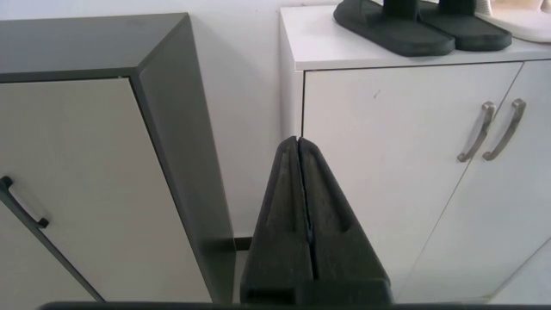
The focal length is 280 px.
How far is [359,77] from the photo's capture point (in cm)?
17.6

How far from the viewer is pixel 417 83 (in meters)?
0.180

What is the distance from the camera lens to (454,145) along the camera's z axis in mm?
218

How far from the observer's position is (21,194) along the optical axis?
23.6 centimetres

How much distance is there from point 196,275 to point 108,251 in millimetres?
96

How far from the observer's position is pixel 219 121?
379 millimetres

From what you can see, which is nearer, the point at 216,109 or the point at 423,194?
the point at 423,194

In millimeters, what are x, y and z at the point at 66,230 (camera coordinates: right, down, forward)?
(-199, 68, 268)

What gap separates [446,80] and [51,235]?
363 millimetres

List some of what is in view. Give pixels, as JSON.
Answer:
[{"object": "handles", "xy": [484, 133]}, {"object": "black slippers", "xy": [422, 26]}]

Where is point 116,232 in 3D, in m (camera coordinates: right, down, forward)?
(-0.153, 0.071, 0.271)

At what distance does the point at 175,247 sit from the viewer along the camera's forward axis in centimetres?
28.7

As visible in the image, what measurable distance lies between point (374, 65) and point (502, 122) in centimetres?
11.3

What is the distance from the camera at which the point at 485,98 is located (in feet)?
0.621

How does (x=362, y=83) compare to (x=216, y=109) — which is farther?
(x=216, y=109)

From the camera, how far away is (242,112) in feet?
1.214

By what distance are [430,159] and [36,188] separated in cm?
32.4

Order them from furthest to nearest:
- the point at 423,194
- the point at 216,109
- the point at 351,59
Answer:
the point at 216,109, the point at 423,194, the point at 351,59
